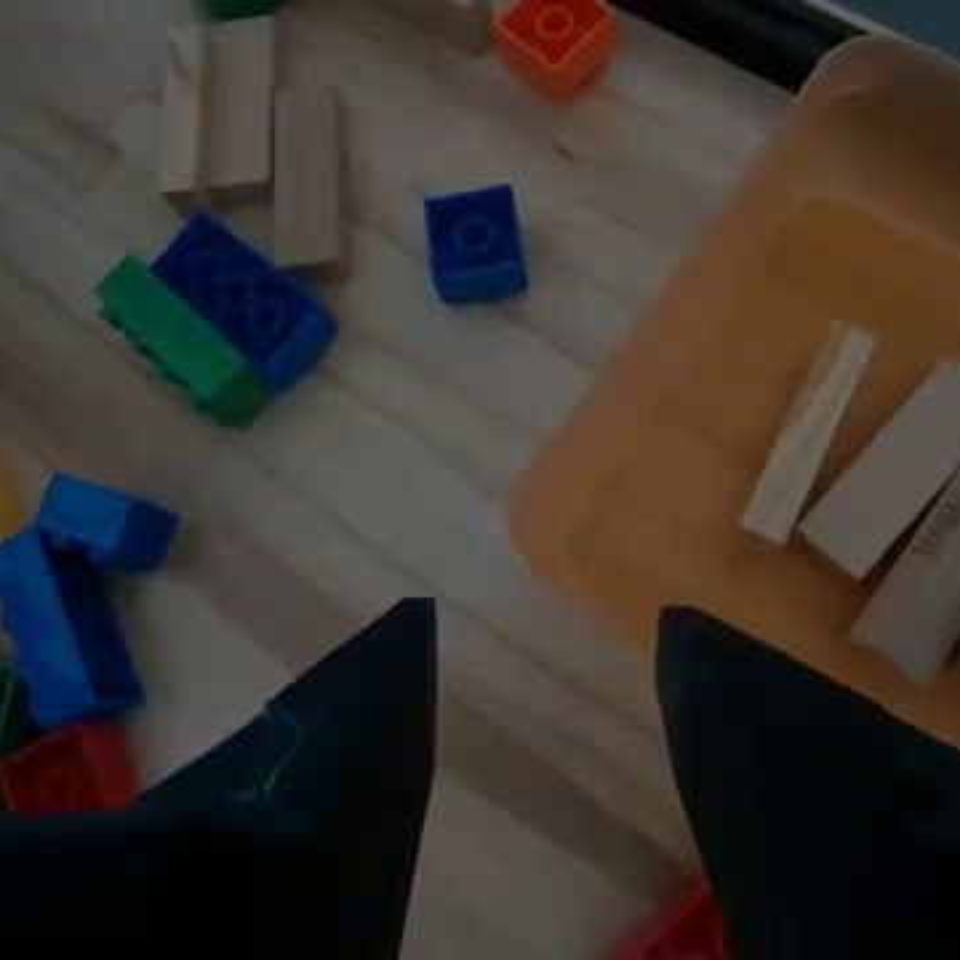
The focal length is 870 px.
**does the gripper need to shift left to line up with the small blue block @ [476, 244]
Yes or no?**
yes

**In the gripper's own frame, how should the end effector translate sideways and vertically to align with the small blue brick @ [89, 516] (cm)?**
13.7 left, then 5.3 down

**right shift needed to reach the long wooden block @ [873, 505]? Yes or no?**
yes

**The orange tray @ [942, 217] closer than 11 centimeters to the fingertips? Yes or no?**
no

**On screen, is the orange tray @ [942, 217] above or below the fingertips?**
above

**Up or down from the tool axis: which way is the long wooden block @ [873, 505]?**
down

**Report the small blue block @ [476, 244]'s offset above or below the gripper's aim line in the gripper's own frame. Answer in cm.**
2.8 up

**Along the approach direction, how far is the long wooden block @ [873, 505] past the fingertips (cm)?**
14.8

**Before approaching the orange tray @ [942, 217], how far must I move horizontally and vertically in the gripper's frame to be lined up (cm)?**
14.7 right, then 3.8 up

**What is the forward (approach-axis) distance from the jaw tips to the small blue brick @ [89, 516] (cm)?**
16.4

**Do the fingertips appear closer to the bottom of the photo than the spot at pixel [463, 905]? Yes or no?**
no

